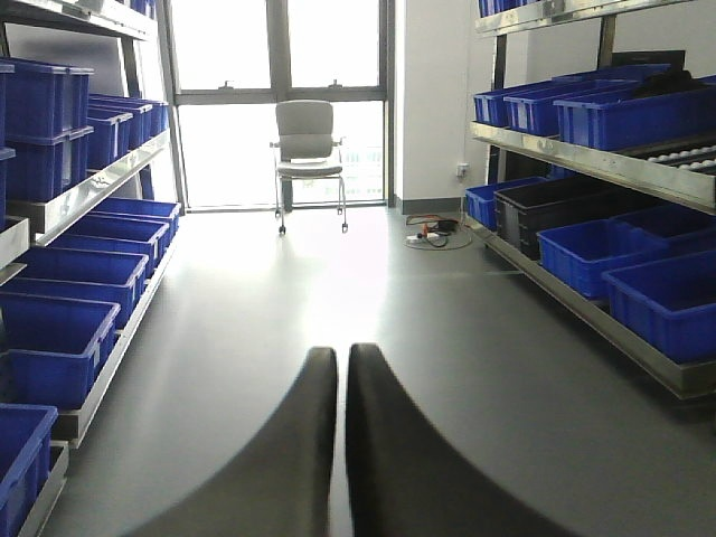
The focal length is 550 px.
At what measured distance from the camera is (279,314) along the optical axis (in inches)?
97.68

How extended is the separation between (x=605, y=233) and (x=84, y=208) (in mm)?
1975

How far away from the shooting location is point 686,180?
149.0 centimetres

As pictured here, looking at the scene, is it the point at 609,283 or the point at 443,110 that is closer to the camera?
the point at 609,283

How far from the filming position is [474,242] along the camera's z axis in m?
3.38

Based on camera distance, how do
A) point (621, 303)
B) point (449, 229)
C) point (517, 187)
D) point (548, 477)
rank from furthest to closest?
1. point (449, 229)
2. point (517, 187)
3. point (621, 303)
4. point (548, 477)

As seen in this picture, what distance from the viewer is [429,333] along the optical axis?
226.2 cm

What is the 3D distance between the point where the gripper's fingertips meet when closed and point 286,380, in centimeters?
188.7

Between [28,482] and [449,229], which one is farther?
[449,229]

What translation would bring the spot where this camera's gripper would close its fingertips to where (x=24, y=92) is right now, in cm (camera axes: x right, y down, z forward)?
(-69.4, -35.8, 107.5)

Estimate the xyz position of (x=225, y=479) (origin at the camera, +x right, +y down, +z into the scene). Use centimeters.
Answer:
(-1.6, 3.0, 7.2)

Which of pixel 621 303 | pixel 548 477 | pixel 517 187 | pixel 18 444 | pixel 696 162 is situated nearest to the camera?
pixel 18 444

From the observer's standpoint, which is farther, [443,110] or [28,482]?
[443,110]

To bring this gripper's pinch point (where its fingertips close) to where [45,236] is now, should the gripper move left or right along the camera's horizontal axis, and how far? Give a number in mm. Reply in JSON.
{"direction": "left", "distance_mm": 698}

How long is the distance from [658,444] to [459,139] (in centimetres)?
282.7

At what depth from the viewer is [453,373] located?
6.439 ft

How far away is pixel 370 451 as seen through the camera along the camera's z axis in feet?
0.26

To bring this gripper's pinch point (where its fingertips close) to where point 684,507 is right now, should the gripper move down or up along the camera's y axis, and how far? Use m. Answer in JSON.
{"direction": "down", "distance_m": 0.597}

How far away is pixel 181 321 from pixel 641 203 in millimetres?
2075

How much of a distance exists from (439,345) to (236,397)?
80.4 cm

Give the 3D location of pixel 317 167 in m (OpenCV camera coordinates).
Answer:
(-0.209, -0.539, 3.825)

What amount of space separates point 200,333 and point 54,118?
125.1 centimetres

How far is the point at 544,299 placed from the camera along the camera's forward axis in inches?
99.90

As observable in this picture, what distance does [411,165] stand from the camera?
13.423ft

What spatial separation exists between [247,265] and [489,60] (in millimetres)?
2231

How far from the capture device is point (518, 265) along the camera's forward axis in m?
2.59

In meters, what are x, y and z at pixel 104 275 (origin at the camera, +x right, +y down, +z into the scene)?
(-0.928, 0.117, 2.127)
